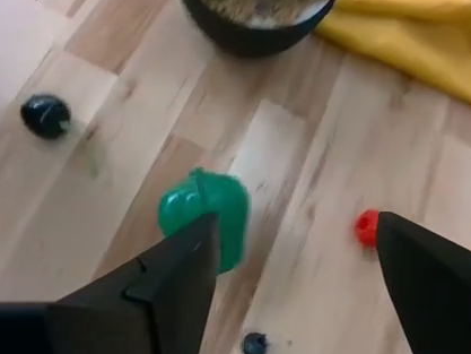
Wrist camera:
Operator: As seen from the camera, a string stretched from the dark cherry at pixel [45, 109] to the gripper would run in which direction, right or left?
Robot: right
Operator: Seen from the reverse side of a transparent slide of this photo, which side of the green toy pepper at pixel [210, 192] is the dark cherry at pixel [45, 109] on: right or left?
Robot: right
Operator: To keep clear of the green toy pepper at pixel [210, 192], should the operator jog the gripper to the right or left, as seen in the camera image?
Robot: right
